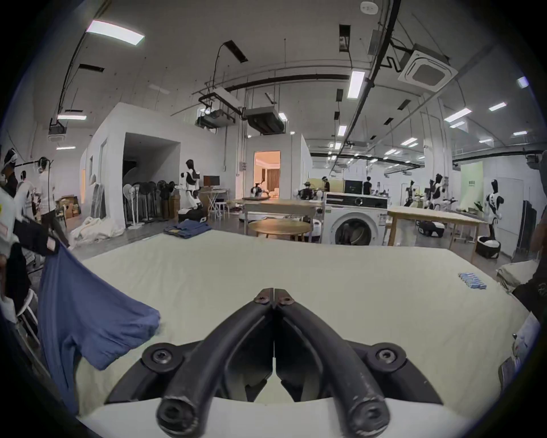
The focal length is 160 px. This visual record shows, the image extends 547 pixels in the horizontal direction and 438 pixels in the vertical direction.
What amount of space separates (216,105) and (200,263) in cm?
614.0

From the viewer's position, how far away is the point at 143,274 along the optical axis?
1.458 ft

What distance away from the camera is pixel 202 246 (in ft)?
2.541

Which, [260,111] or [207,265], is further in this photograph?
[260,111]

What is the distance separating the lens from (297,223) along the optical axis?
2.064m

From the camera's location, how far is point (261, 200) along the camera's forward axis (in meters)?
1.806

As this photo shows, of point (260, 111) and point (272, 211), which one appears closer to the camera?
point (272, 211)

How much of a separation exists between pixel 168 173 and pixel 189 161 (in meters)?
1.766

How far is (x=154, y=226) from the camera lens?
3.320m

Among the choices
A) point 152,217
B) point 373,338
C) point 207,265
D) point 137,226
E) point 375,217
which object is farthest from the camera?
point 152,217

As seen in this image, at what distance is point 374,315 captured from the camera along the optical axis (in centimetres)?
31.9

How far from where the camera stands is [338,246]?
866 millimetres

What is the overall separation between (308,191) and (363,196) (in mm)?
1539

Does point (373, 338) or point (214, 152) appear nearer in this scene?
point (373, 338)

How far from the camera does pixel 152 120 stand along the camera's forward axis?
9.901ft

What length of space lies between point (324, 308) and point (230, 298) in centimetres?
26.1

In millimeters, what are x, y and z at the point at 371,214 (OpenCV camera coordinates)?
(843, -41, 1239)

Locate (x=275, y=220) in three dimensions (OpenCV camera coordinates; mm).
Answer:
(25, 25, 2198)

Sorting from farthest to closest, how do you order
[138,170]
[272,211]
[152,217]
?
[138,170]
[152,217]
[272,211]

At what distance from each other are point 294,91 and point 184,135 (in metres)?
4.886

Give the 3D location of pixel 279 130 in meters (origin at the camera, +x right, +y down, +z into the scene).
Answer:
(0.252, -3.463, 5.743)

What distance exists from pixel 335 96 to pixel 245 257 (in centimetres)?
791.6

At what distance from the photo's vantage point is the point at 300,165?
19.630ft
